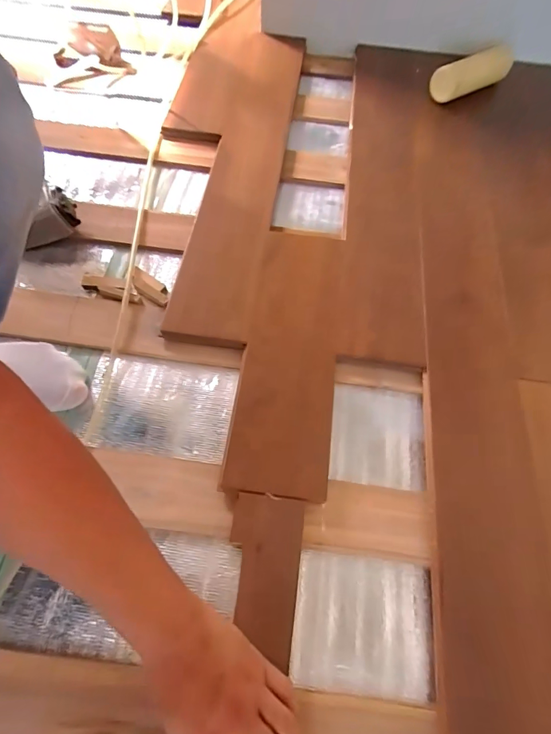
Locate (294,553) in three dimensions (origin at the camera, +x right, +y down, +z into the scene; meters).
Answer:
(0.020, 0.198, 0.423)

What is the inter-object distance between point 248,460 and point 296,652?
198 millimetres

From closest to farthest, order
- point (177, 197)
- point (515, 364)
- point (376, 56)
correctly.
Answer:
point (515, 364)
point (177, 197)
point (376, 56)

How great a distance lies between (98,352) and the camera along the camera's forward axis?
0.553 m

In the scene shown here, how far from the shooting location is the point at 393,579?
434 millimetres

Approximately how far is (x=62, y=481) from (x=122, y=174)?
0.639 metres

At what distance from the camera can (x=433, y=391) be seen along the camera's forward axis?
1.774ft

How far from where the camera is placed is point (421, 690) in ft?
1.286

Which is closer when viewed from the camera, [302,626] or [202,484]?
[302,626]

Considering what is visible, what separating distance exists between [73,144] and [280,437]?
2.300 feet

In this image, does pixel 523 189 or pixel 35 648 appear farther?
pixel 523 189

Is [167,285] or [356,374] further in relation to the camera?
[167,285]

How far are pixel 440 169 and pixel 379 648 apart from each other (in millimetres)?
749

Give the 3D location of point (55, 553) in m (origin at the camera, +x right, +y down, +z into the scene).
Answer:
(-0.148, 0.126, 0.268)

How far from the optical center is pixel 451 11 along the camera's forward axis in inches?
31.44

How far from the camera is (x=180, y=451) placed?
498 millimetres

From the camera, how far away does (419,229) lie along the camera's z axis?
63.4cm

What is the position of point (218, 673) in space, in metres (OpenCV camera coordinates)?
(-0.048, 0.257, 0.333)

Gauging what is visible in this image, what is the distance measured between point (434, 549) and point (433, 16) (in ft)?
3.276

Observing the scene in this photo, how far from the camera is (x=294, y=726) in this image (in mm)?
330

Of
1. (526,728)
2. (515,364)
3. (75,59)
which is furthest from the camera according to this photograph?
(75,59)

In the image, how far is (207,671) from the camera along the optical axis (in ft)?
1.091

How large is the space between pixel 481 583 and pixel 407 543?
0.360ft
